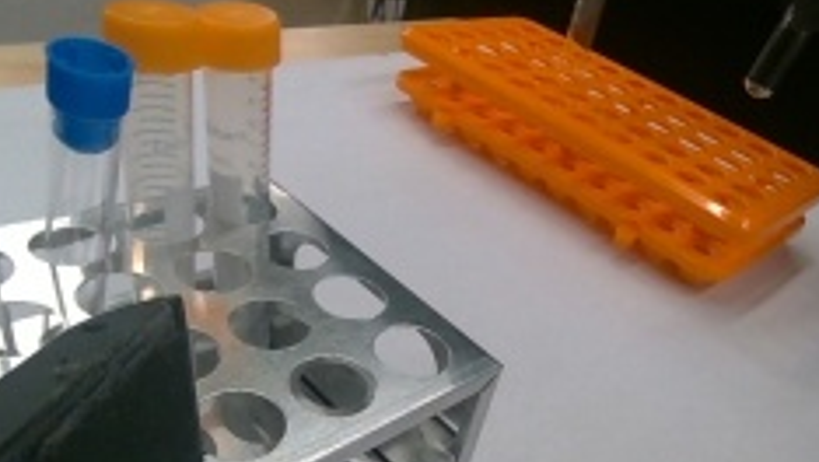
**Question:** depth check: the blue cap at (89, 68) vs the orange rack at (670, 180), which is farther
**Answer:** orange rack

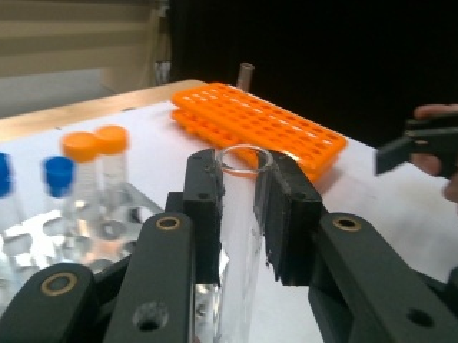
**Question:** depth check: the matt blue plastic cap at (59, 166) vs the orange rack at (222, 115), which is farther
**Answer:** orange rack

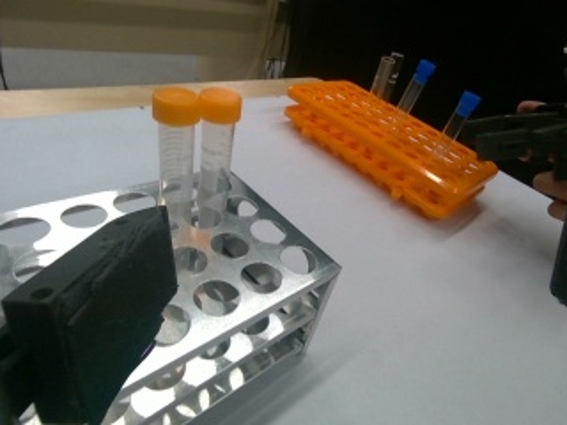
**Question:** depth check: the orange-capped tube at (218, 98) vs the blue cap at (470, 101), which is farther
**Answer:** blue cap

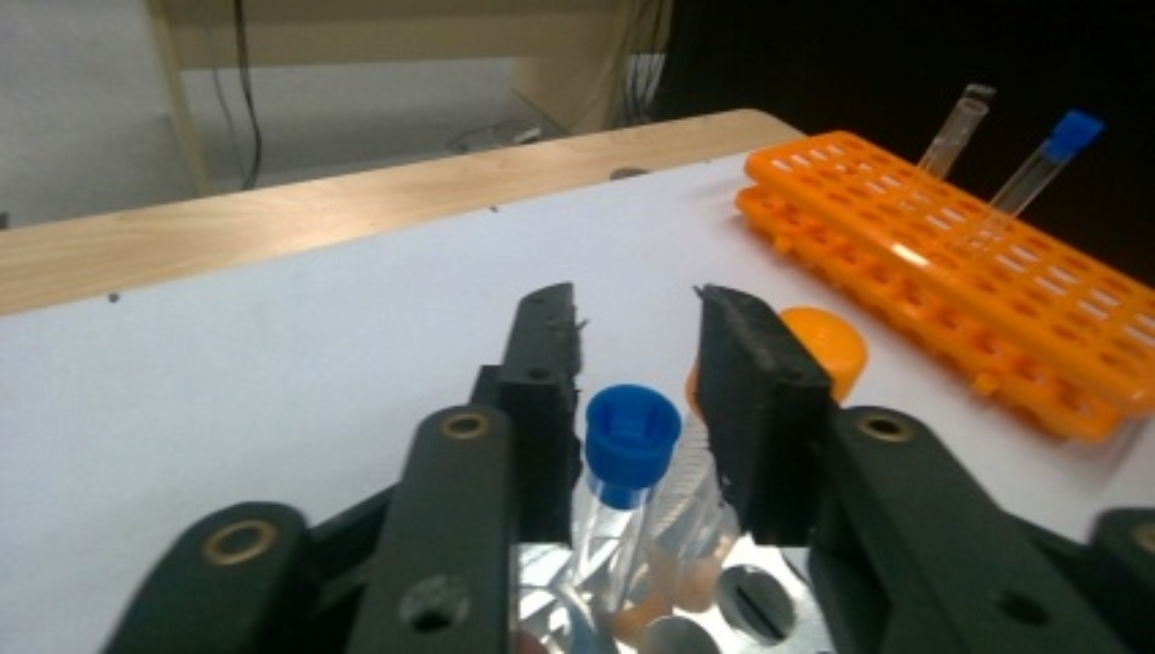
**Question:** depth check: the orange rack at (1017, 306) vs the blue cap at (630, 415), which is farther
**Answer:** orange rack

